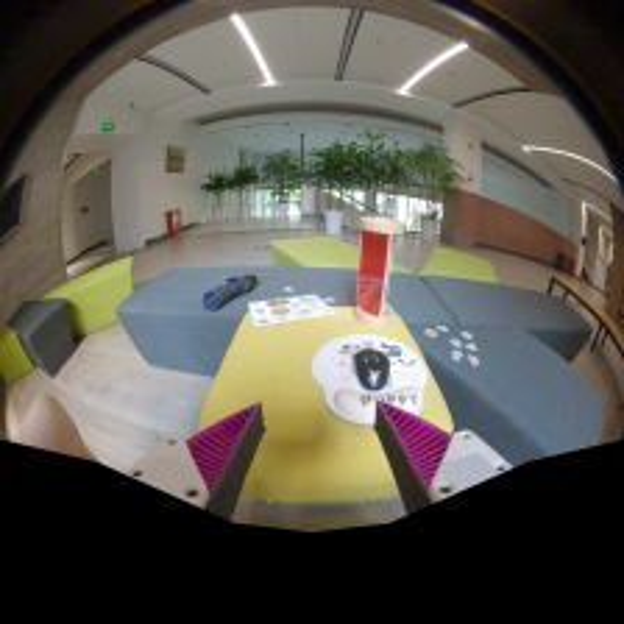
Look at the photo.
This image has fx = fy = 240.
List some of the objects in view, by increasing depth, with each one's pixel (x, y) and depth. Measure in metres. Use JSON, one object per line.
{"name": "black computer mouse", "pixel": [371, 369], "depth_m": 0.399}
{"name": "white mouse pad", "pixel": [332, 369], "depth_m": 0.449}
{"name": "green bench", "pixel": [449, 263], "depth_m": 1.353}
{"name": "green bench", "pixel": [310, 252], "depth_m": 1.389}
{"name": "green potted plant", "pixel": [433, 168], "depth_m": 3.438}
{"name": "green potted plant", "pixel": [335, 168], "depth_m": 3.545}
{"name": "framed picture", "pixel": [176, 157], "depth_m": 4.190}
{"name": "red fire extinguisher box", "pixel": [171, 218], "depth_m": 4.410}
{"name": "green potted plant", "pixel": [243, 176], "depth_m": 5.457}
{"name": "green potted plant", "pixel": [279, 171], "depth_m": 5.459}
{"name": "green potted plant", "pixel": [218, 182], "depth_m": 5.488}

